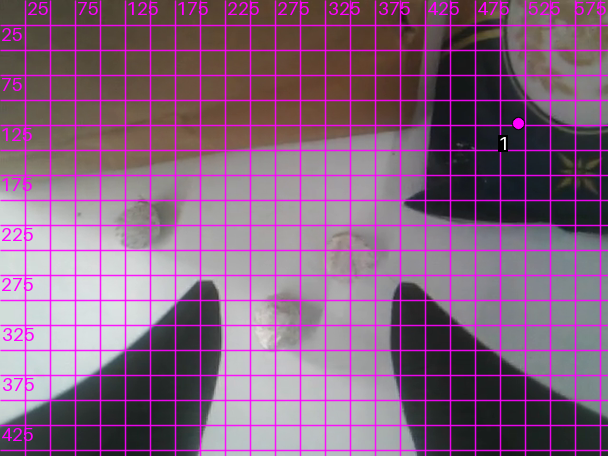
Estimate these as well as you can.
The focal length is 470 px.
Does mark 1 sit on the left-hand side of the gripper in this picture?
No.

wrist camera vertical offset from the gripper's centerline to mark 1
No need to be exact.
Up 5 centimetres.

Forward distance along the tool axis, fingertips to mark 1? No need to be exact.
5 centimetres.

